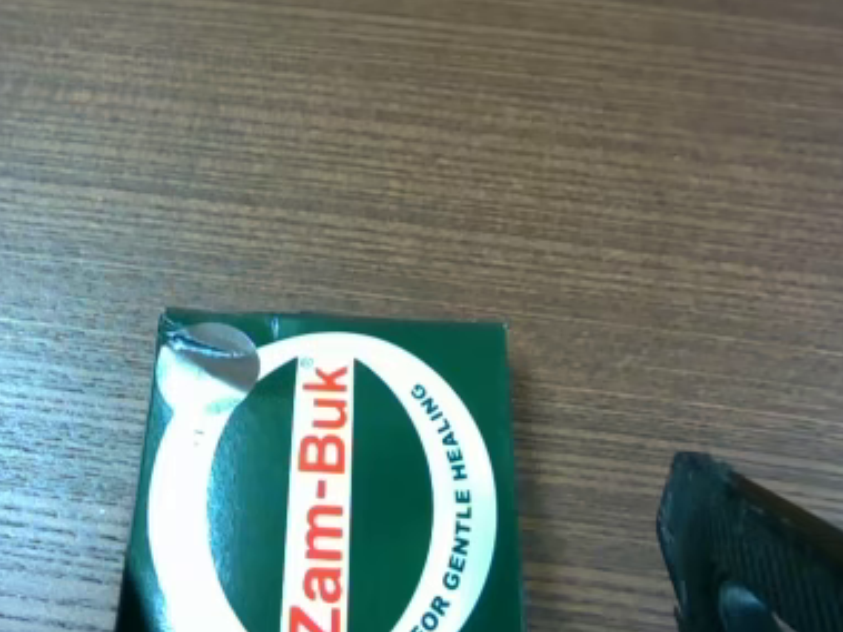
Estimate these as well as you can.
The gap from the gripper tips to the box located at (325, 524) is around 0.8 inches.
